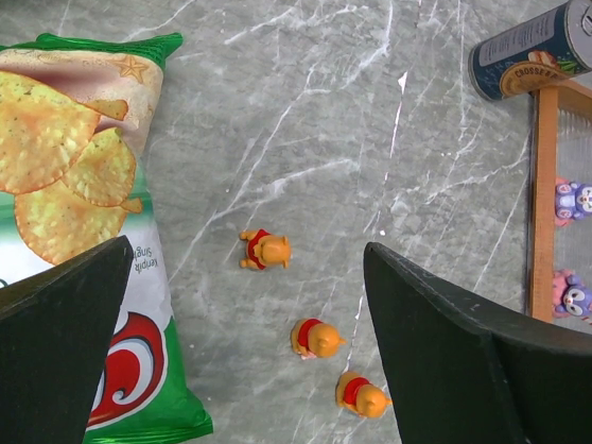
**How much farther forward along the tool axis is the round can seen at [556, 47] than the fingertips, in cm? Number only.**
28.5

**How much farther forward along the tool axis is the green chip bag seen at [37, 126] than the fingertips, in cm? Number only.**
8.0

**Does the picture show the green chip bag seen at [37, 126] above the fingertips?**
Yes.

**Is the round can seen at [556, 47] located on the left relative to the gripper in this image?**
No.

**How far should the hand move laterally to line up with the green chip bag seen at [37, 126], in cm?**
left: 11.0

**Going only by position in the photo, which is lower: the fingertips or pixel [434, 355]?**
Pixel [434, 355].

